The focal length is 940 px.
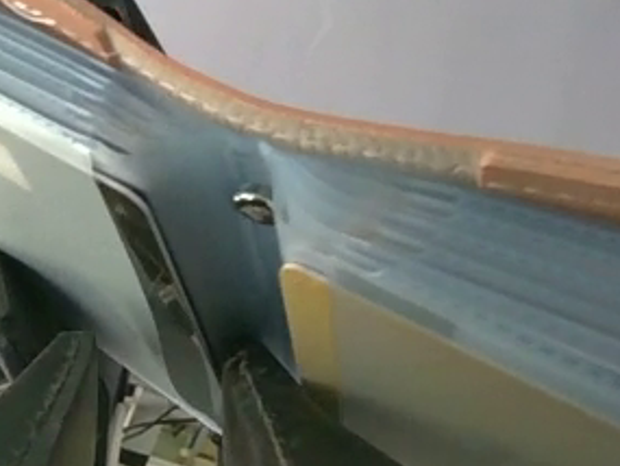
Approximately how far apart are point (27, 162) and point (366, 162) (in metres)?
0.05

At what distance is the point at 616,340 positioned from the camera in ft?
0.31

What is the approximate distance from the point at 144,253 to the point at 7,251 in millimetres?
46

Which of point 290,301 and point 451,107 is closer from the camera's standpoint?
point 290,301

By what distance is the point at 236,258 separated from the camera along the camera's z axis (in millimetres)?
119

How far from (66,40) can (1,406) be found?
4.4 cm

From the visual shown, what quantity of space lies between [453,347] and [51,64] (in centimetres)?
5.8

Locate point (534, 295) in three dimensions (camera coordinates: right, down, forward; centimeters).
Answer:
(2.1, 0.6, 9.6)

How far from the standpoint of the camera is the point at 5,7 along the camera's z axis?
11.2 centimetres

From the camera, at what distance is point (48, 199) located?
12.9 cm

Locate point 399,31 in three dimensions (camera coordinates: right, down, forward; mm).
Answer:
(54, -127, 610)

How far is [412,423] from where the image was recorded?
0.389 ft

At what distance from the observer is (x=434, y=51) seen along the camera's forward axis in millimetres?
618

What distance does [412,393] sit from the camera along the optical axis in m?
0.11

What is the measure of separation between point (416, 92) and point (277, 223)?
0.54m

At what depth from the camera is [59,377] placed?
0.382 feet

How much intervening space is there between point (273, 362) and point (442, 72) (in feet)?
1.72

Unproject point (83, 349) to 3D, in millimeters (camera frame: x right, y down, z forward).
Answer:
(-32, 17, 131)

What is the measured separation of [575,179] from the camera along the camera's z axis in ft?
0.29

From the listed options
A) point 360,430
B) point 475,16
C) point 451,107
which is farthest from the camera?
point 451,107

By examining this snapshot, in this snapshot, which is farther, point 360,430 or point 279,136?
point 360,430

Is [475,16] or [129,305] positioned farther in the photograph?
[475,16]

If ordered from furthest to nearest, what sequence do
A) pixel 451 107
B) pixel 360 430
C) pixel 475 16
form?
1. pixel 451 107
2. pixel 475 16
3. pixel 360 430
